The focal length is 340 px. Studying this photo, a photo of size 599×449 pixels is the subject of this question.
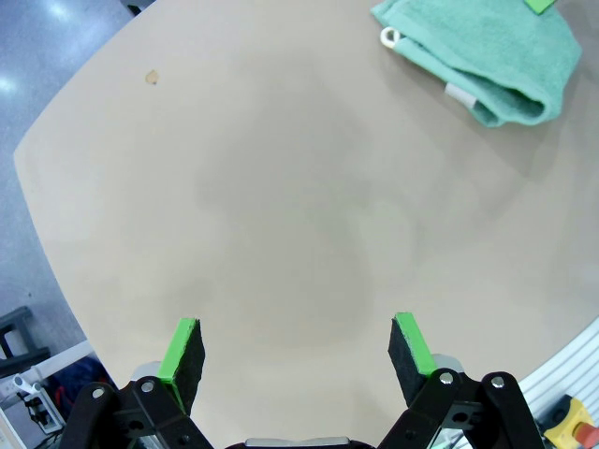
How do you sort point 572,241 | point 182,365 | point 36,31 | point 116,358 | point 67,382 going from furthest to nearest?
point 36,31 → point 67,382 → point 116,358 → point 572,241 → point 182,365

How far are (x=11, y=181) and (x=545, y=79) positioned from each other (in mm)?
2142

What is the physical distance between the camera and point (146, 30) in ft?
1.062

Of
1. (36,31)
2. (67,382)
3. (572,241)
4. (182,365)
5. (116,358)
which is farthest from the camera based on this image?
(36,31)

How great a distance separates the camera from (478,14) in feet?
0.884

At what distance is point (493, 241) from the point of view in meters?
0.285

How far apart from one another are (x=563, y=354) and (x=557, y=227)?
11.49 inches

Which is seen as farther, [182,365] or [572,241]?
[572,241]

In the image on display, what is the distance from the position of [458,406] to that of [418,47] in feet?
1.025

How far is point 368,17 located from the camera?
0.289m

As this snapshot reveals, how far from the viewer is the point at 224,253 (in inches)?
12.69

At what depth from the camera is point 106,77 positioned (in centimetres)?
33.4

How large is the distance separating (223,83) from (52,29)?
1904mm

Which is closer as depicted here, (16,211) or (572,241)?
(572,241)

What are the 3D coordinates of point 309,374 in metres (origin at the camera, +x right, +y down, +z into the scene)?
(0.012, 0.144, 0.318)

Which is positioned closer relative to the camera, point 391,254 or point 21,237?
point 391,254

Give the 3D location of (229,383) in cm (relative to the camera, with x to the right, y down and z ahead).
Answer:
(-7.2, 16.3, 33.1)

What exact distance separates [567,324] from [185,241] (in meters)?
0.418

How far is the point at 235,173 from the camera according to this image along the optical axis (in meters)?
0.317

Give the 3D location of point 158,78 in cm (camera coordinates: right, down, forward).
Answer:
(-15.2, -16.6, 32.3)

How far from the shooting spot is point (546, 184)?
0.896 ft

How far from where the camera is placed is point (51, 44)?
130.3cm

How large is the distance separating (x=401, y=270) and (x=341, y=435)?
19.0 centimetres
